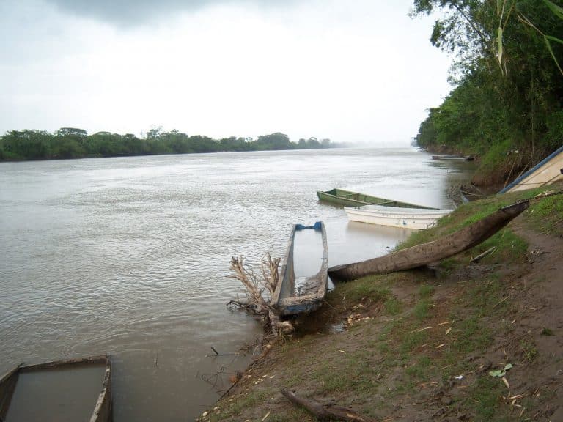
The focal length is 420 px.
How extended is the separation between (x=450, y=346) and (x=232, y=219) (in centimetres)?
1463

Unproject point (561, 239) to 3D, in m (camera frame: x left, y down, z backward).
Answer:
(-3.84, 0.39, -5.72)

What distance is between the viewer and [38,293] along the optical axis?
9.85m

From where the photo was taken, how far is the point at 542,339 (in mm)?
3895

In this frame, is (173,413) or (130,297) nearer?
(173,413)

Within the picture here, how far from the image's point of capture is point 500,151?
22.4 meters

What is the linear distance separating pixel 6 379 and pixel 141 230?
11.4 metres

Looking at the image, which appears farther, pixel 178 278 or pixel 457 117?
pixel 457 117

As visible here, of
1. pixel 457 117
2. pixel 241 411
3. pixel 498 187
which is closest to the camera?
pixel 241 411

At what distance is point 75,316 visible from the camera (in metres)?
8.43

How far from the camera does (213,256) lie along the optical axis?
12297 millimetres

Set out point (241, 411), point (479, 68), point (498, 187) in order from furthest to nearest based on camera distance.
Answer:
point (498, 187) → point (479, 68) → point (241, 411)

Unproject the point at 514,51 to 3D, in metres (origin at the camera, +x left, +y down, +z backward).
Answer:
(-8.14, -5.58, -14.57)

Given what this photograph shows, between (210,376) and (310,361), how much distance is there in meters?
1.67

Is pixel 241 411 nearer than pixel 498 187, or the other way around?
pixel 241 411

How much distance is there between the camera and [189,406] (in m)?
5.39

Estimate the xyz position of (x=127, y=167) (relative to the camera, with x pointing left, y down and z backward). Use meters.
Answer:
(22.73, -6.43, -61.38)

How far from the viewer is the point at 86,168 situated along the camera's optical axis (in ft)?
191

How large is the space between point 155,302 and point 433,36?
54.1ft

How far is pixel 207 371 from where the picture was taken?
6.15m

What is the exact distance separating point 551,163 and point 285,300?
36.2ft

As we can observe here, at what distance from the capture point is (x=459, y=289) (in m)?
5.79

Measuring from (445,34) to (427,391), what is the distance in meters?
17.9
